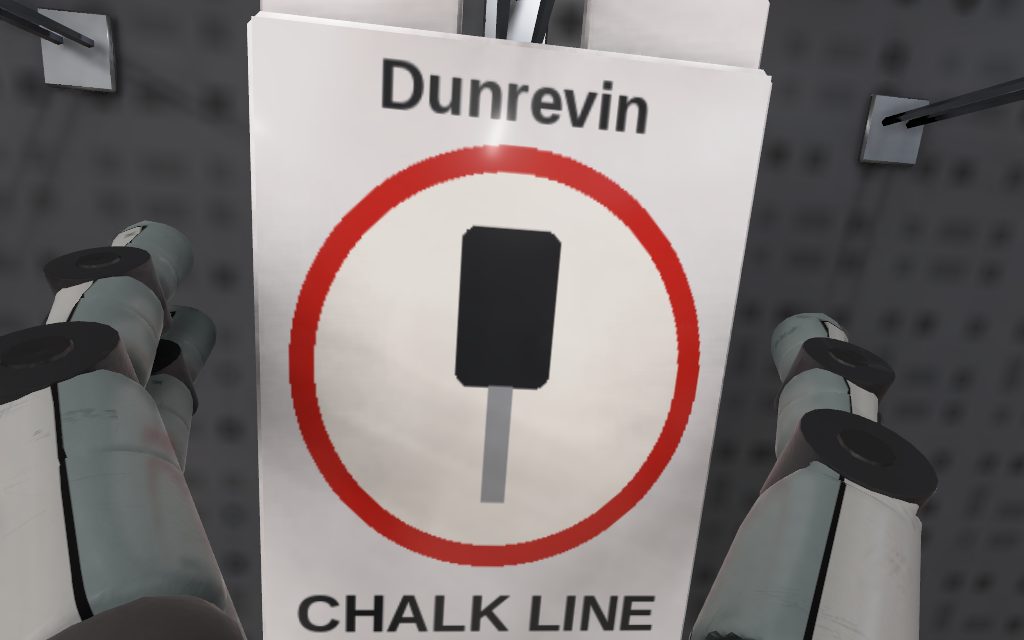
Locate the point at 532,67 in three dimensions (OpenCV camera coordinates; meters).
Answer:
(0.005, -0.061, 0.109)

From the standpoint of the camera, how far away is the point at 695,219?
0.119m

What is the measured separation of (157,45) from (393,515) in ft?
0.706

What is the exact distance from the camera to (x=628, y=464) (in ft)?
0.428

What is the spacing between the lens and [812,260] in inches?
8.79

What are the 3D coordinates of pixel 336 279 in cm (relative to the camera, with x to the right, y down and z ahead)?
(-4.4, -1.0, 11.4)

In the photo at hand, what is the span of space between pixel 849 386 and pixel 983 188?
220mm

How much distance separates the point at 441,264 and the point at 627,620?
12.2 cm

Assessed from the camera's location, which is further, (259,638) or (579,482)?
(259,638)

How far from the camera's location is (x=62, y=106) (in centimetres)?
19.2

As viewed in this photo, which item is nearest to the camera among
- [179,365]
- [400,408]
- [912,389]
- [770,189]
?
[179,365]

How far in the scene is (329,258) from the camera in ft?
0.372

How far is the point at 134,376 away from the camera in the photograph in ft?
0.228

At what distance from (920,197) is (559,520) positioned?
23.7 centimetres

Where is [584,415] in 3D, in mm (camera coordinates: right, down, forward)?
(20, 27, 126)

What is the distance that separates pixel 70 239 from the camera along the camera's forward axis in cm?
20.2

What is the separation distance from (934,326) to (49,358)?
1.079ft

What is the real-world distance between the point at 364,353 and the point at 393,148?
0.171ft

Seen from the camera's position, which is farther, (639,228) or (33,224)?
(33,224)

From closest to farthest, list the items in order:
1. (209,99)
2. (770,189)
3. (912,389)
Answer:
(209,99)
(770,189)
(912,389)

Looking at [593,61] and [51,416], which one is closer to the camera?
[51,416]

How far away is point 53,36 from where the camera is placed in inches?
7.13

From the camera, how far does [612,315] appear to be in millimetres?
122
